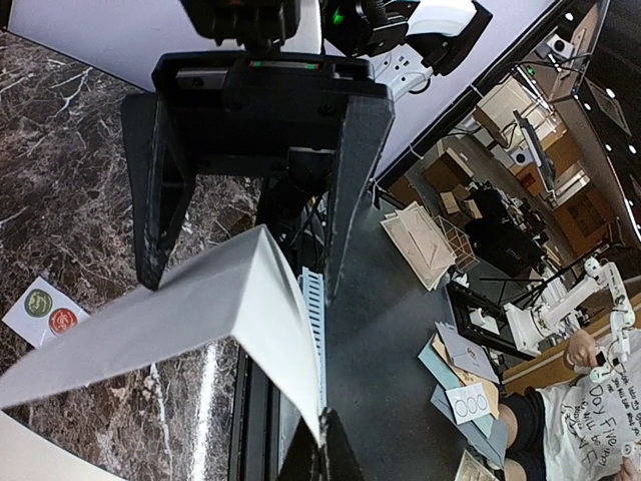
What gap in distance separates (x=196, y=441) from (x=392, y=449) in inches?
11.02

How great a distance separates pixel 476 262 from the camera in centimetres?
299.8

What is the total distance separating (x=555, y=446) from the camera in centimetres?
62.6

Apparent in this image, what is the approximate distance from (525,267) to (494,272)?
21.42 inches

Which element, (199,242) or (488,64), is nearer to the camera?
(199,242)

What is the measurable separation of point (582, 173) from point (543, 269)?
1583 millimetres

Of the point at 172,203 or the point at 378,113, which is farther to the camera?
the point at 172,203

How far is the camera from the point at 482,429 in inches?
20.27

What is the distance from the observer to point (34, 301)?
0.885ft

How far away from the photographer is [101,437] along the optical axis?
0.244m

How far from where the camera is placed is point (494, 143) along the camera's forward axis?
0.718m

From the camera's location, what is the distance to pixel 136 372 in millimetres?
305

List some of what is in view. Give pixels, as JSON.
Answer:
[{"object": "letter", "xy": [201, 312]}]

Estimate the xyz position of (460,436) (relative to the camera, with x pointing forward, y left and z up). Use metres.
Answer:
(0.513, -0.267, -0.350)

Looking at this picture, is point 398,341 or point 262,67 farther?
point 398,341

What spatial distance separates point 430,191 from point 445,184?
0.309 metres

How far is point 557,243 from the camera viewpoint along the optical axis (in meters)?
3.740

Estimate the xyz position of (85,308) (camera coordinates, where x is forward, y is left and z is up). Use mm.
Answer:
(307, 241, -70)
